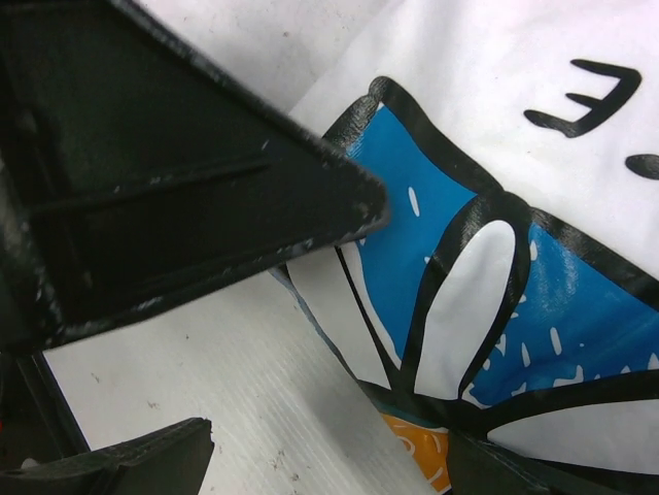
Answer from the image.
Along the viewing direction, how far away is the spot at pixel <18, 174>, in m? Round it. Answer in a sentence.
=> The spot at pixel <18, 174> lies at roughly 0.07 m from the camera.
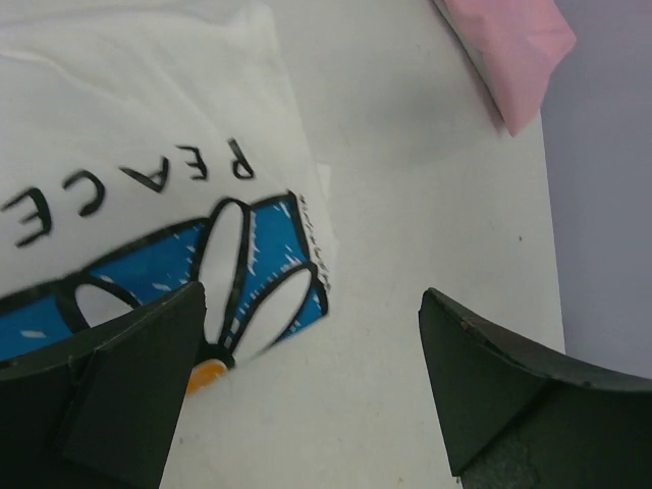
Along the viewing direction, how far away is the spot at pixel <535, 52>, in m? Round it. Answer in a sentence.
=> The spot at pixel <535, 52> lies at roughly 0.49 m from the camera.
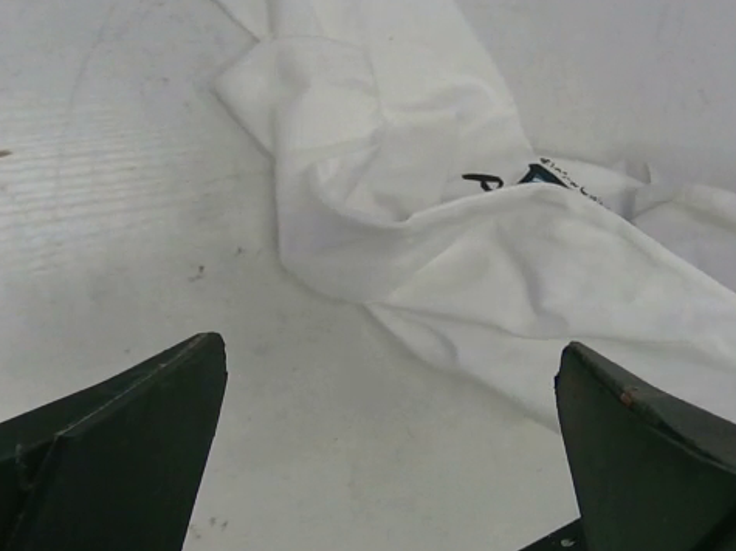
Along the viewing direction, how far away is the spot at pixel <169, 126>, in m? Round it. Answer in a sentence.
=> The spot at pixel <169, 126> lies at roughly 0.34 m from the camera.
